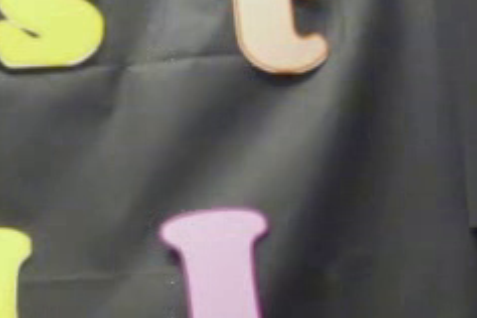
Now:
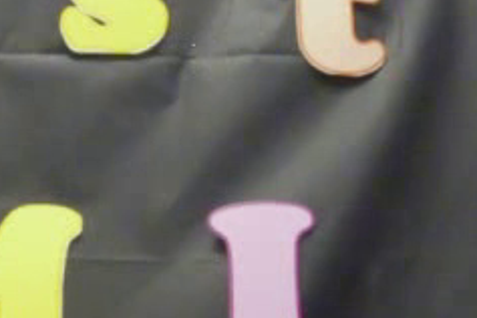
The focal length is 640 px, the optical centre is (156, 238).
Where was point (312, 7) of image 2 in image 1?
[250, 4]
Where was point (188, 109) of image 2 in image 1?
[129, 119]
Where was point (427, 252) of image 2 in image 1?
[385, 248]
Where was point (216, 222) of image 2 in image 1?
[167, 233]
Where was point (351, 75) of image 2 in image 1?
[294, 72]
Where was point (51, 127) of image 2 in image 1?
out of view
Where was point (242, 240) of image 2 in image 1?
[196, 250]
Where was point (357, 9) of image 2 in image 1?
[295, 3]
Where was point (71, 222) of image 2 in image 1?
[19, 244]
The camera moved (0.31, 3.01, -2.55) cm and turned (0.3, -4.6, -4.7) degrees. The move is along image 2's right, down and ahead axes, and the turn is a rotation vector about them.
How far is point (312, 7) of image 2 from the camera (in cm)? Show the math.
Match in image 1: (250, 4)
Lens distortion: too large to triangulate
Depth ≈ 106.5 cm
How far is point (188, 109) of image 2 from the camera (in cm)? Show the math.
Match in image 1: (129, 119)
Lens distortion: too large to triangulate
Depth ≈ 103.7 cm
